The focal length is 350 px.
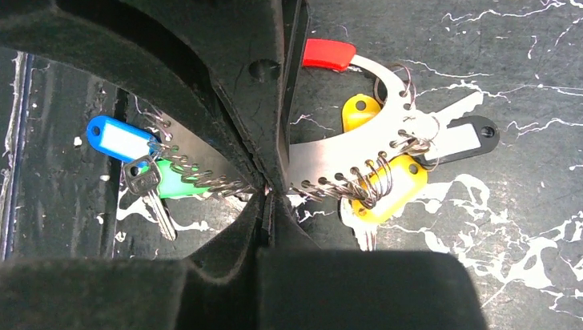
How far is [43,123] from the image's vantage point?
0.219 metres

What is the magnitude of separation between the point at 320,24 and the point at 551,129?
0.462 feet

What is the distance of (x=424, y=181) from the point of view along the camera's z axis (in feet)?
0.628

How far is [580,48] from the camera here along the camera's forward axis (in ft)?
0.626

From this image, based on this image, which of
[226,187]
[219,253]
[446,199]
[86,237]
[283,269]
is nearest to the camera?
[283,269]

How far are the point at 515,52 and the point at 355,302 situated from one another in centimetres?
21.5

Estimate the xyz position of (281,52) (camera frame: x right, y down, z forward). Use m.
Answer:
(-0.002, -0.025, 0.078)

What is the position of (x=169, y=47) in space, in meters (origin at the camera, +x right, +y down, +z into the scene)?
(-0.028, -0.027, 0.079)

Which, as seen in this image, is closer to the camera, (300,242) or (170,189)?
(300,242)

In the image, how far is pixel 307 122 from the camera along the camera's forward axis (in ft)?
0.662

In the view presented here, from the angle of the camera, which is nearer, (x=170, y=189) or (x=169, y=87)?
(x=169, y=87)

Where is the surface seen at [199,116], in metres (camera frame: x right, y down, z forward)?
(-0.027, -0.014, 0.102)

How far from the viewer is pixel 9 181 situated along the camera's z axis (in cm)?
21.5

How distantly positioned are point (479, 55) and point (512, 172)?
68mm

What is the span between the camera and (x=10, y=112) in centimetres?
21.7

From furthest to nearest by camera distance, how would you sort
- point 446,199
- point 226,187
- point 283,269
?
point 446,199
point 226,187
point 283,269

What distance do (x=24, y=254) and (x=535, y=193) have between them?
0.309 metres

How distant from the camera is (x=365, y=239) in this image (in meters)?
0.197

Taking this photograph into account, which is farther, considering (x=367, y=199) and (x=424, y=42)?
(x=424, y=42)

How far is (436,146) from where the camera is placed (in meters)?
0.190

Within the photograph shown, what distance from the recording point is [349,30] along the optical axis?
0.201 m

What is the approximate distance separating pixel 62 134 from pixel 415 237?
225 millimetres

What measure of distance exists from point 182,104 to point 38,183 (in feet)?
0.599
